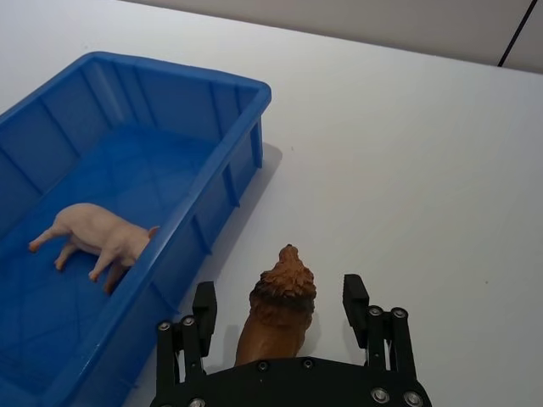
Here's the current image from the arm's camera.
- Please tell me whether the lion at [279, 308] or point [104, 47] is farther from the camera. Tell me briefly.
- Of the lion at [279, 308] and point [104, 47], the one sitting further away is point [104, 47].
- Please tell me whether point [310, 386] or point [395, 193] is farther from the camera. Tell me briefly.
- Of point [310, 386] and point [395, 193], the one sitting further away is point [395, 193].
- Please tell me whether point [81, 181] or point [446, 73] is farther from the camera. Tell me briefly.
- Of point [81, 181] and point [446, 73], the one sitting further away is point [446, 73].
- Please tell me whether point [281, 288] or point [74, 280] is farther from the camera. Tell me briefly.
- Of point [281, 288] and point [74, 280], the one sitting further away is point [74, 280].
